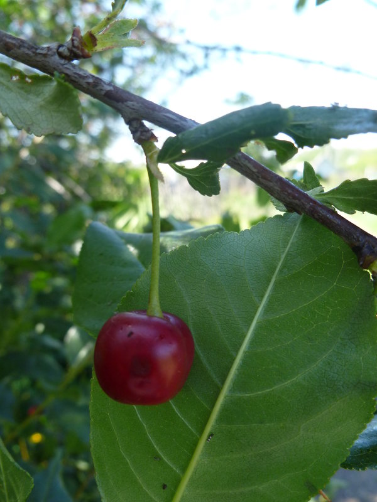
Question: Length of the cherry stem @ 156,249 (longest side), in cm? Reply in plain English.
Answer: The longest side of the cherry stem @ 156,249 is approximately 2.8 cm.

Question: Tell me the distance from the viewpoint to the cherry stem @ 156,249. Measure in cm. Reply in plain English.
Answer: In camera coordinates, the cherry stem @ 156,249 has a depth of 12.8 cm.

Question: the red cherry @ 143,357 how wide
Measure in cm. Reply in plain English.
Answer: The width of the red cherry @ 143,357 is 1.7 cm.

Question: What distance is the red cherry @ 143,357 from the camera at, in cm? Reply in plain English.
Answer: Looking through the camera, the red cherry @ 143,357 is about 12.2 cm away.

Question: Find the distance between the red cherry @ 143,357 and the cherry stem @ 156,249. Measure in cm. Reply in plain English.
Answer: As the crow flies, the red cherry @ 143,357 to the cherry stem @ 156,249 is 1.9 cm.

